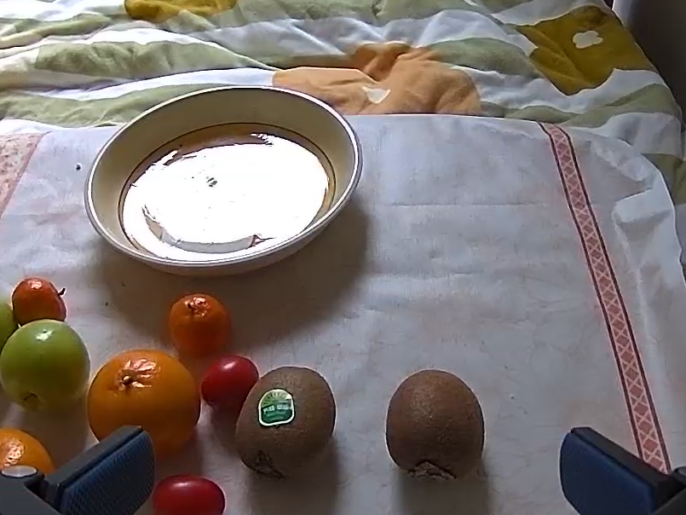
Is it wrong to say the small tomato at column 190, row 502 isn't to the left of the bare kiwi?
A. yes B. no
A
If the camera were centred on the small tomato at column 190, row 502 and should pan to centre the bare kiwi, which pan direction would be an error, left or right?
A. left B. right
A
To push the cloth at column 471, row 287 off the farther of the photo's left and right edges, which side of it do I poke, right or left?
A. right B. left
A
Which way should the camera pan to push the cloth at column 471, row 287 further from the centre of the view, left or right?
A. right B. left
B
